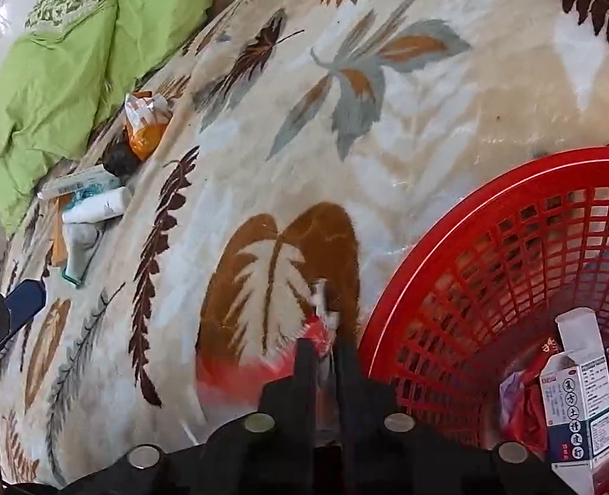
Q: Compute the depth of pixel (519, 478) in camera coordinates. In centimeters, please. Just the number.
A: 5.5
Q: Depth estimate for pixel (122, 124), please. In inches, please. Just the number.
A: 22.5
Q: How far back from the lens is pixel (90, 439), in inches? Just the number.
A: 10.3
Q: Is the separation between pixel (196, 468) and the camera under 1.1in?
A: No.
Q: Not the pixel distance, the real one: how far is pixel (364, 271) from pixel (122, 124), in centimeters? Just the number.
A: 57.1
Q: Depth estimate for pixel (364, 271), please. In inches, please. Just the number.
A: 7.3
